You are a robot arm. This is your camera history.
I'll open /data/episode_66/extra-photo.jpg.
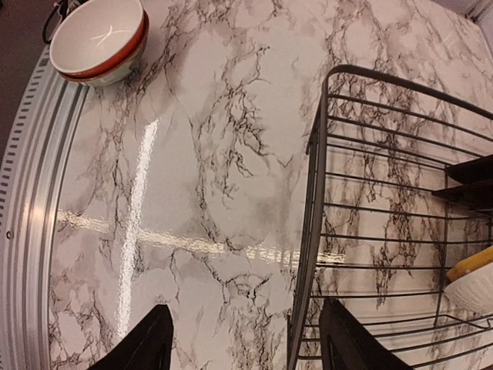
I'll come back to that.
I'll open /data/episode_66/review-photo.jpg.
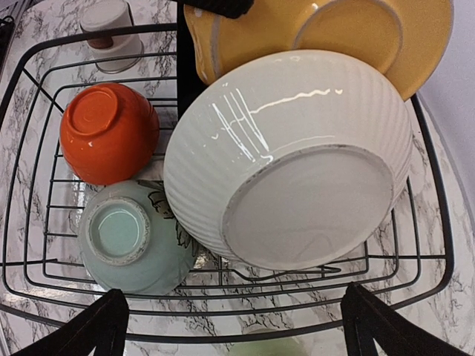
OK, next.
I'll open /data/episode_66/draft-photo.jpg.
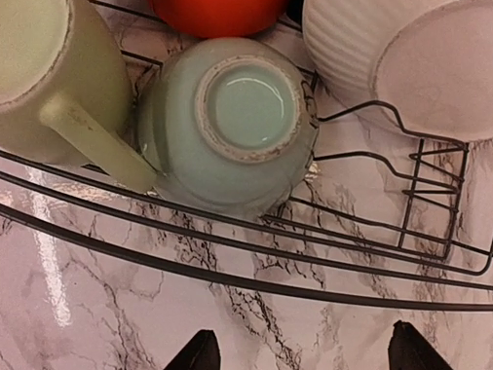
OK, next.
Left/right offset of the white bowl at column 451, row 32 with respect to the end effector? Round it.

7 cm to the right.

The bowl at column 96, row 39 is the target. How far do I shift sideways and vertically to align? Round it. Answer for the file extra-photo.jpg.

17 cm to the left and 13 cm up.

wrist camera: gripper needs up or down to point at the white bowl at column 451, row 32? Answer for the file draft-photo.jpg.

Up.

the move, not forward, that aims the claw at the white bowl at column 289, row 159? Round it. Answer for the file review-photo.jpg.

3 cm to the right and 4 cm up.

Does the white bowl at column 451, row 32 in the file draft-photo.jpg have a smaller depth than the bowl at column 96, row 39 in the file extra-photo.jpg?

Yes.

